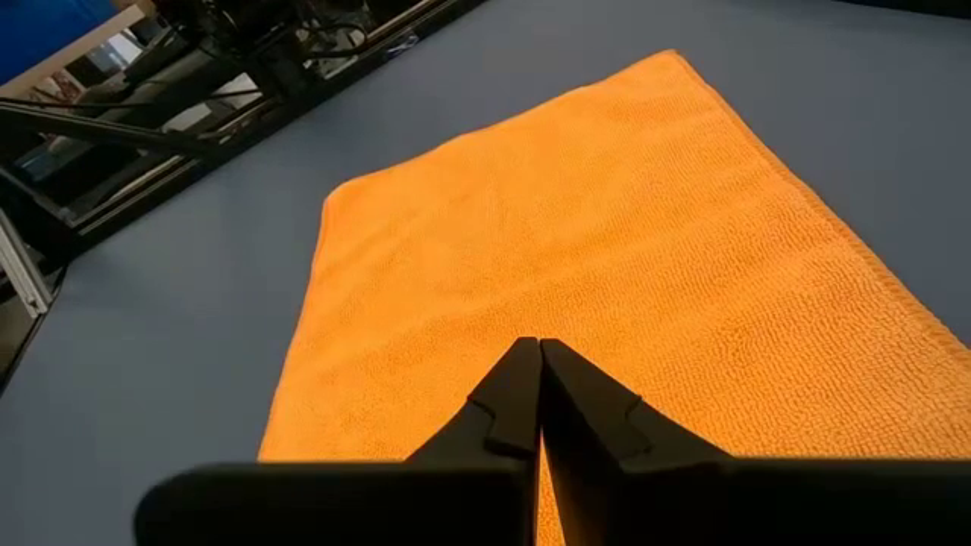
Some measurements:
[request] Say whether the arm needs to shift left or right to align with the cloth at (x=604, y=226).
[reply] right
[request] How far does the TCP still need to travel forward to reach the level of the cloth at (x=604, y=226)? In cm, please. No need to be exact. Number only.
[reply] 17
